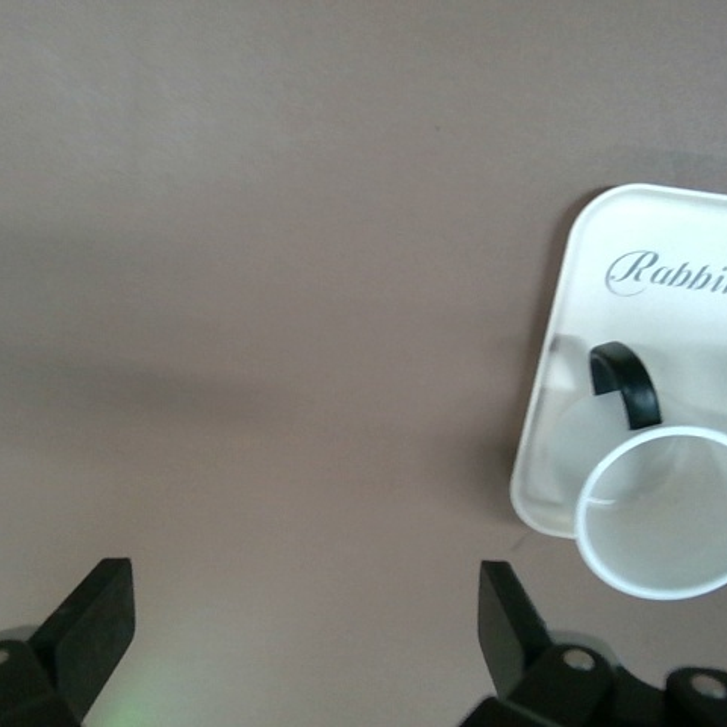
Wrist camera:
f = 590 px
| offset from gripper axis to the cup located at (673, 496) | right: 0.213 meters, down: 0.032 meters |
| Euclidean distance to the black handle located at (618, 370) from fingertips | 0.207 meters |
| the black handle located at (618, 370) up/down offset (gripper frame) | up: 0.050 meters |
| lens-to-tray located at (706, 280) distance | 0.338 meters |
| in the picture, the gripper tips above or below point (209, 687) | above |
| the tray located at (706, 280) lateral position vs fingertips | right: 0.221 meters |
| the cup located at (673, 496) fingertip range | 0.289 meters |
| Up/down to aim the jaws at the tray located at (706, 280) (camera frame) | up |
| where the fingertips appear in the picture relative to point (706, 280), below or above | below |
